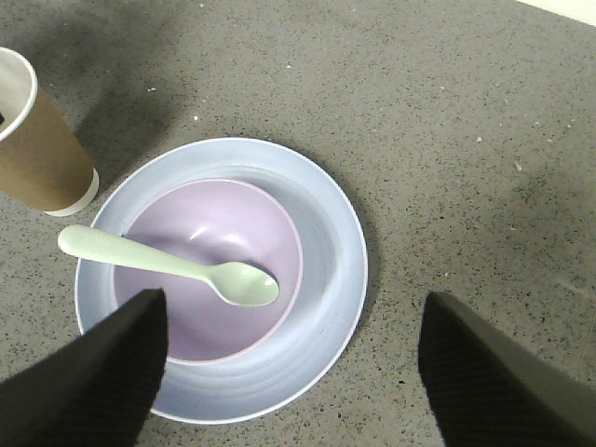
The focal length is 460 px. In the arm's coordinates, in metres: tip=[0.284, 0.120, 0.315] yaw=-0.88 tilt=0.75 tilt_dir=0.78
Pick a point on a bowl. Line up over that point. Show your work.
Bowl: pixel (209, 221)
Spot straight below the gripper: (316, 367)
Offset right in the picture ≈ -0.087 m
Offset up in the picture ≈ 0.112 m
Picture right, in the arm's axes = (cos(yaw), sin(yaw)) = (cos(-0.88), sin(-0.88)) = (0.637, -0.771)
Picture up, in the arm's axes = (-sin(yaw), cos(yaw)) = (0.771, 0.637)
Move = offset right × picture right + offset up × picture up = -0.087 × (0.637, -0.771) + 0.112 × (0.771, 0.637) = (0.031, 0.138) m
Target = tip + move = (0.284, 0.120) + (0.031, 0.138) = (0.315, 0.258) m
Length of the move = √(0.031² + 0.138²) = 0.141 m
Already lined up (within 0.02 m)? 0.141 ≥ 0.02, so no
